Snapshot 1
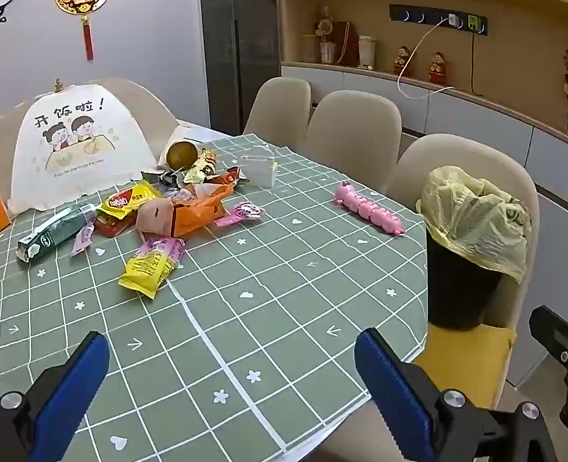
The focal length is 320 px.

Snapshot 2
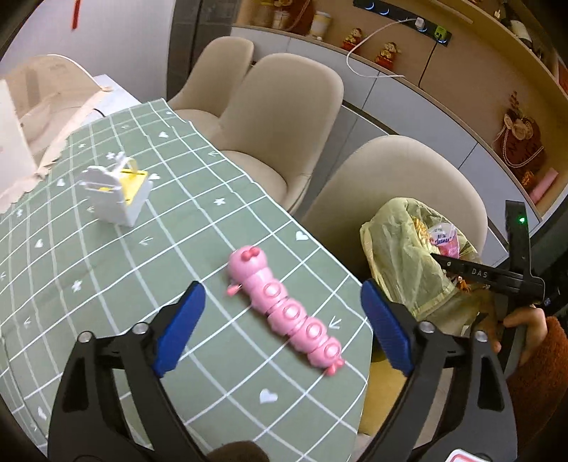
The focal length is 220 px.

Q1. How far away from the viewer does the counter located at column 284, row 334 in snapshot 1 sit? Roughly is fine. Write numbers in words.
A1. one foot

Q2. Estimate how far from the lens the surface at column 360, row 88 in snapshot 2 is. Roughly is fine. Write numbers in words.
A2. two feet

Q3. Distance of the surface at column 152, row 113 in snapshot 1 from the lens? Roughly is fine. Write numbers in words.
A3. three feet

